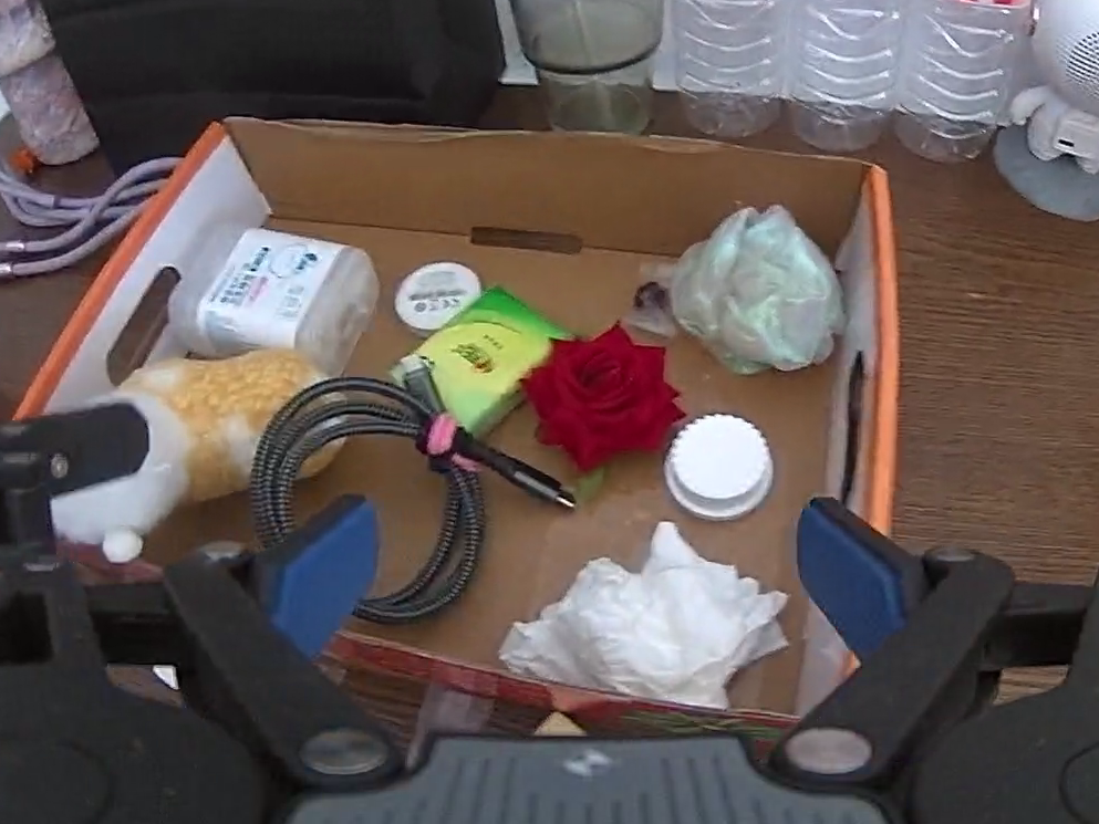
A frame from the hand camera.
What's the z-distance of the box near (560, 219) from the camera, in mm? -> The z-distance from the camera to the box near (560, 219) is 393 mm.
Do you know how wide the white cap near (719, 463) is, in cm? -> Measured across, the white cap near (719, 463) comes to 4.1 cm.
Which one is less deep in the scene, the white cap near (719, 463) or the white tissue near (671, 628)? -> Out of the white cap near (719, 463) and the white tissue near (671, 628), closest to the camera is the white tissue.
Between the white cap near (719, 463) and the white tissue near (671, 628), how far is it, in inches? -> The white tissue near (671, 628) and the white cap near (719, 463) are 2.8 in apart.
